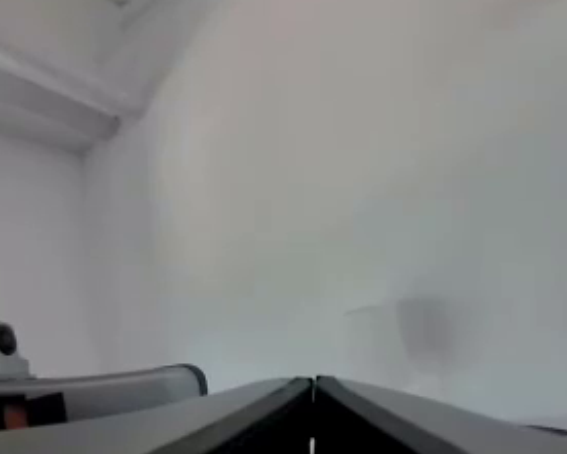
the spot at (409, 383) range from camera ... 0.73 m
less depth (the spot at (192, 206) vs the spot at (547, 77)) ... the spot at (547, 77)
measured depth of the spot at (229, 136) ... 1.10 m
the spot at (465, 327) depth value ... 0.69 m
